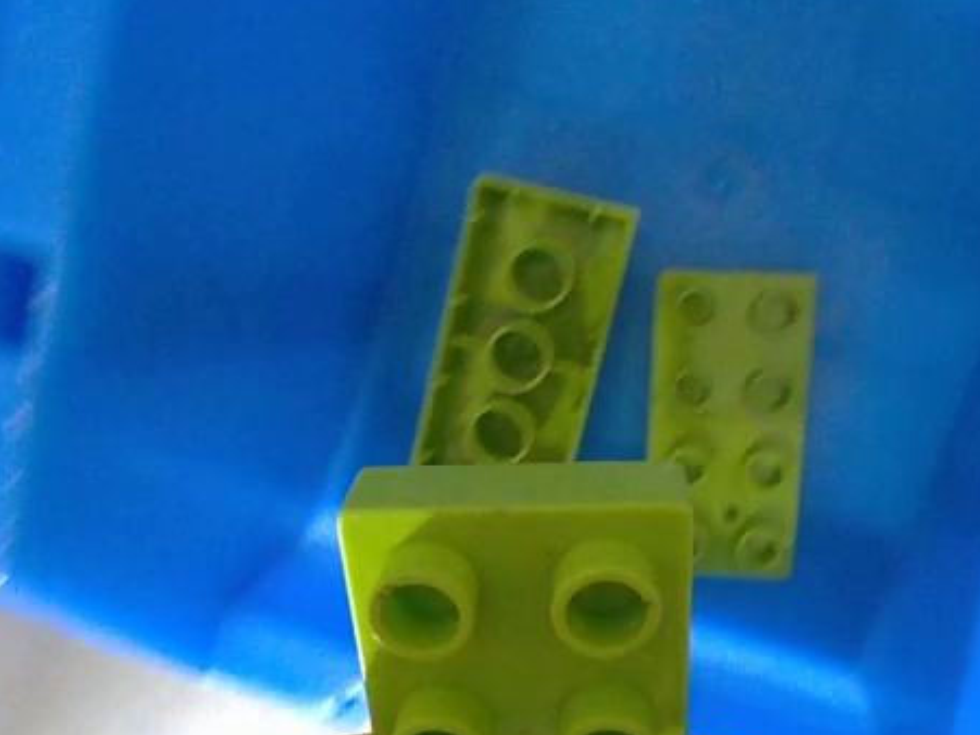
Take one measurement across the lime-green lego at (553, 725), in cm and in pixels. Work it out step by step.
True size ≈ 3.0 cm
Opposite edges: (374, 725), (685, 725)
Size in pixels = 685 - 374 = 311 px
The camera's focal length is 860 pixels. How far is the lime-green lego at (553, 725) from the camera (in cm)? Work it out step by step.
Distance = focal length * true size / size in pixels = 860 * 3.0 / 311 = 8.3 cm
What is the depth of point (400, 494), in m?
0.077
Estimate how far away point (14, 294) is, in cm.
8.5
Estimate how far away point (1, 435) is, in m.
0.088
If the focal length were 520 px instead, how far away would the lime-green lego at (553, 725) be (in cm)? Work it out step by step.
Distance = focal length * true size / size in pixels = 520 * 3.0 / 311 = 5.0 cm
